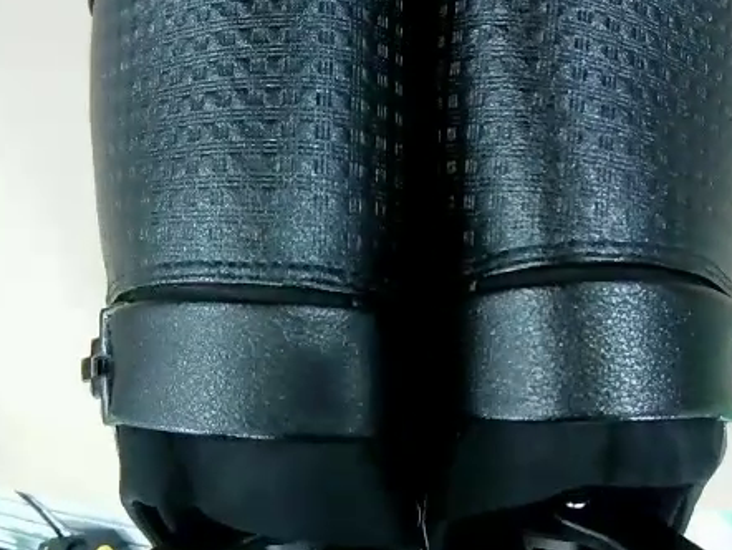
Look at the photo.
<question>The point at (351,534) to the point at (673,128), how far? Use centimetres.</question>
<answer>8.7 centimetres</answer>
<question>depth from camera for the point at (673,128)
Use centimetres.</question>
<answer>9.3 centimetres</answer>
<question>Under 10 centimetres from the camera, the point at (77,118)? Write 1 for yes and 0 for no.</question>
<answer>0</answer>
